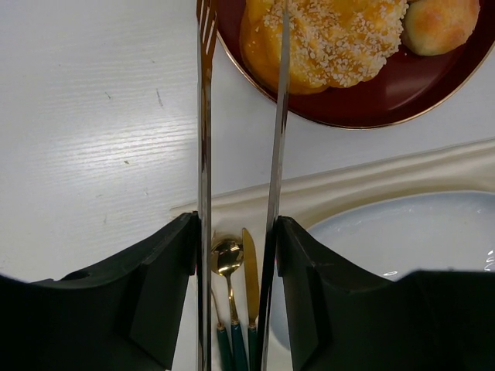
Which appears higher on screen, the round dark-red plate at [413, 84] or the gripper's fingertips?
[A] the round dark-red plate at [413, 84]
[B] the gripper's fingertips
A
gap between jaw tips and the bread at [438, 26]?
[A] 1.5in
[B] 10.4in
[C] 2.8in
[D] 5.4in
B
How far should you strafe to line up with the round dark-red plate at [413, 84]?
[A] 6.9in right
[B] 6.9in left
A
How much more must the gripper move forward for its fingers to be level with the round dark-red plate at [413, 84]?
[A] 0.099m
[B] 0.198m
B
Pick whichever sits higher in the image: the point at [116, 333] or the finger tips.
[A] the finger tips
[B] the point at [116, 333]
A
